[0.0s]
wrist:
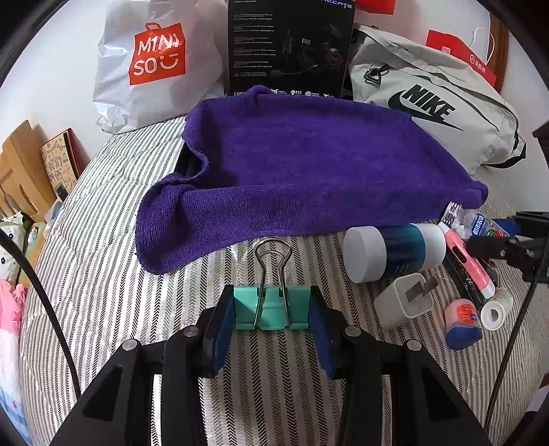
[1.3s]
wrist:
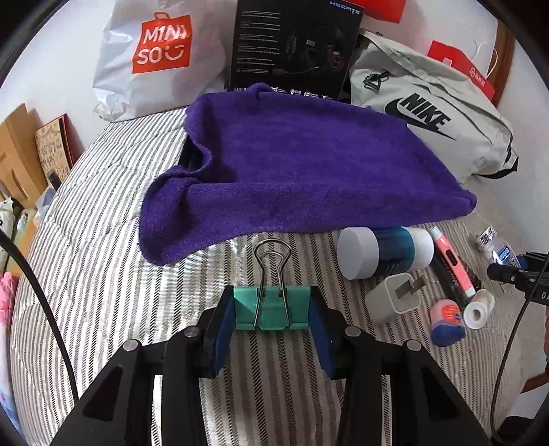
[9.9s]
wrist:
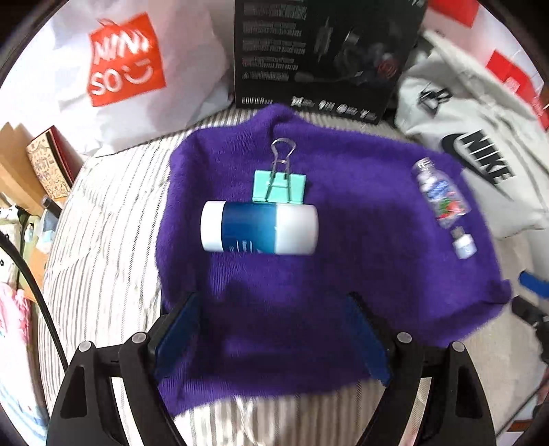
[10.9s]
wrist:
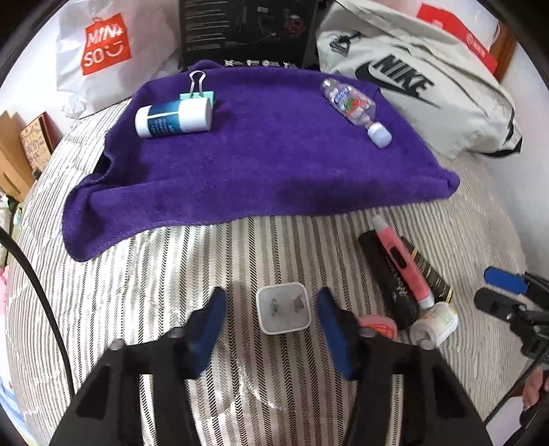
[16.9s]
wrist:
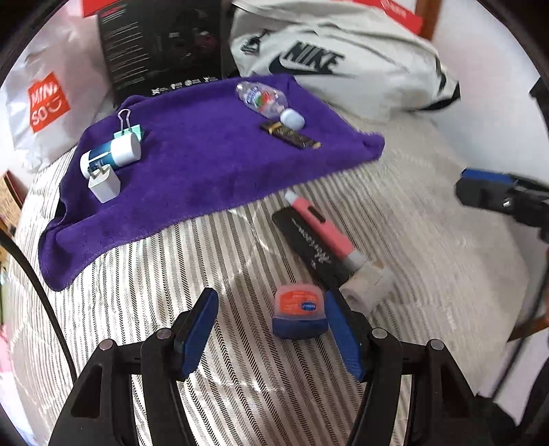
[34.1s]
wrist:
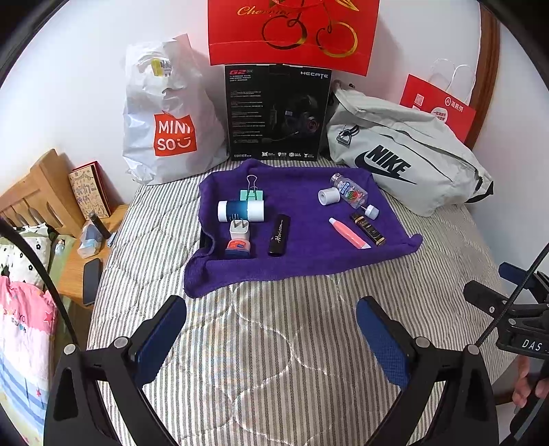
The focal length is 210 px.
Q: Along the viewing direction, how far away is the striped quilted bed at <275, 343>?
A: About 242 mm.
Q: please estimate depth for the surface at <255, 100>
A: Depth: 355 mm.
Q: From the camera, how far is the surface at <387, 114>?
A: 331 mm or so.
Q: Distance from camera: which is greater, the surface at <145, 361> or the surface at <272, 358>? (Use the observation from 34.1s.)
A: That would be the surface at <272, 358>.
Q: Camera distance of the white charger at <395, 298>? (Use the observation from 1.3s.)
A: Depth: 108 mm.
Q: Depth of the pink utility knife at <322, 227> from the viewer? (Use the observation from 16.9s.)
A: That's 161 mm.
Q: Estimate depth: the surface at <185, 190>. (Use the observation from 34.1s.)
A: That's 411 mm.
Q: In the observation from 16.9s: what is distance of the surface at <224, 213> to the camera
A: Somewhere near 178 mm.
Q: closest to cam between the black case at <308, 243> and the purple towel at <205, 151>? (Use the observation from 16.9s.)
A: It's the black case.
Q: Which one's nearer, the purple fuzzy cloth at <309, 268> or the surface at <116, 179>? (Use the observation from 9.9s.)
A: The purple fuzzy cloth at <309, 268>, by the look of it.
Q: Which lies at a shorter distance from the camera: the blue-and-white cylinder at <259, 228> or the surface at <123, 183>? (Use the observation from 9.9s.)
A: Closer: the blue-and-white cylinder at <259, 228>
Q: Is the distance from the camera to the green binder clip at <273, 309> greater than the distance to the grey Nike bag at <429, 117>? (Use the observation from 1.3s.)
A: No.
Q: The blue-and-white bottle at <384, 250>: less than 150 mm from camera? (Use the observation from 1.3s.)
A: Yes.
